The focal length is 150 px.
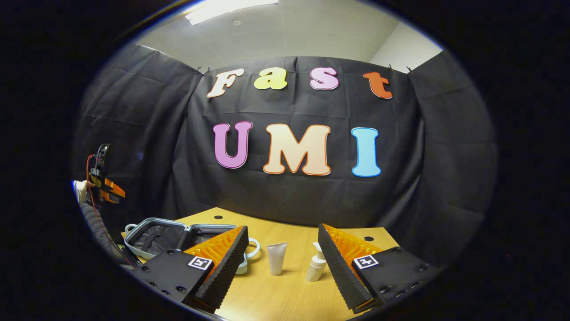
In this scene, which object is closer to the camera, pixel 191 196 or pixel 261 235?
pixel 261 235

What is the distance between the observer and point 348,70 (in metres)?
0.816

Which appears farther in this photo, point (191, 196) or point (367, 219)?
point (191, 196)

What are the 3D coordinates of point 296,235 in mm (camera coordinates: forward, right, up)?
(659, 57, -418)

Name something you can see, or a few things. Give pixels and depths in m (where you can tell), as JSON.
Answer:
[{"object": "small white pump bottle", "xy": [316, 267], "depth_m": 0.280}, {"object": "pale wooden worktop", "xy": [285, 293]}]

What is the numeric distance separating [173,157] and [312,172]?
112.2 centimetres

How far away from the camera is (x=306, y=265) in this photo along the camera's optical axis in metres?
0.410

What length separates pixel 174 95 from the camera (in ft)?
2.810

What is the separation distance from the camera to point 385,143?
0.678 m

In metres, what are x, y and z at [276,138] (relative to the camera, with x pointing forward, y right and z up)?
(0.810, -0.053, 0.167)

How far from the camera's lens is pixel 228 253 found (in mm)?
83

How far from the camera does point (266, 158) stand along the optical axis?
0.808m

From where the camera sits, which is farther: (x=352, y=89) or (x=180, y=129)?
(x=180, y=129)

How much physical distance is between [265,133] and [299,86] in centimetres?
47.2

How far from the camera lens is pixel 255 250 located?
454mm

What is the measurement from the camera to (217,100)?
959 millimetres

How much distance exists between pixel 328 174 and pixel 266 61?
1253 mm

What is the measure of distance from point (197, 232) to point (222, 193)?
0.406 m
